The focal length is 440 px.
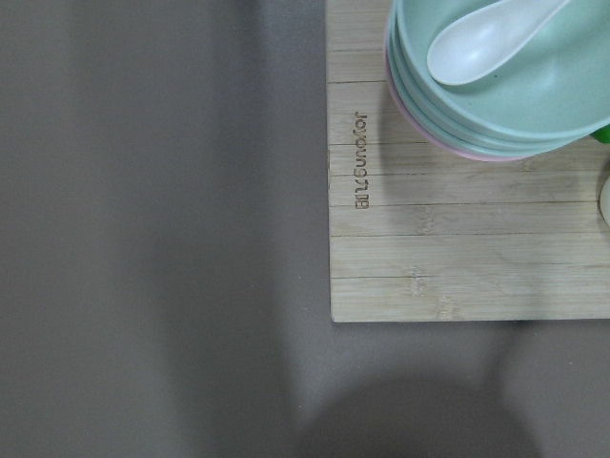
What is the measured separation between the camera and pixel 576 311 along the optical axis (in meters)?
0.322

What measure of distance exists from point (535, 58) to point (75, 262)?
349 mm

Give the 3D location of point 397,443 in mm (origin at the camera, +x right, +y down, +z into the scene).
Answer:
(71, 167, 341)

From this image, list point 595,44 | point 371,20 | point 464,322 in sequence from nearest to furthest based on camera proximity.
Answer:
point 595,44 → point 371,20 → point 464,322

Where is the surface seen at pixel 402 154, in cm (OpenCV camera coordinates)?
(6.9, -5.3, 31.6)

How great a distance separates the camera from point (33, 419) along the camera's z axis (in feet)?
1.166

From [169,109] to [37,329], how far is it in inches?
8.04

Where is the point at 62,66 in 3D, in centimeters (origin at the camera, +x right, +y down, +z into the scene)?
(-18.7, -12.4, 33.8)

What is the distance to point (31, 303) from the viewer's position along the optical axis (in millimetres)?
350

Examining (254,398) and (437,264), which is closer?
(437,264)

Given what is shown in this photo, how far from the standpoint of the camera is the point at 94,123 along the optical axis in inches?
13.35

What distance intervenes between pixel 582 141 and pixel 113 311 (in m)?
0.373

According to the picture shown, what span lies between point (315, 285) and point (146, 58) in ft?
0.705

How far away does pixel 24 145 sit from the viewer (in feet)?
1.124

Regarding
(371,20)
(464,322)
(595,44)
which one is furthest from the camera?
(464,322)

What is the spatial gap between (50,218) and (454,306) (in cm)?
31.6

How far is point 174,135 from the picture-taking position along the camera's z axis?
1.103 ft

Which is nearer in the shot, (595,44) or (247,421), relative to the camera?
(595,44)

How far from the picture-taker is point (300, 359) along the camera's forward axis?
0.341 meters

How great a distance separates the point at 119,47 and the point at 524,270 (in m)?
0.345

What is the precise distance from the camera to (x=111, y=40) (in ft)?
1.098

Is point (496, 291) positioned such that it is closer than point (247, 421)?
Yes

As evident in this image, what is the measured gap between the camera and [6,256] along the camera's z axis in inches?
13.73
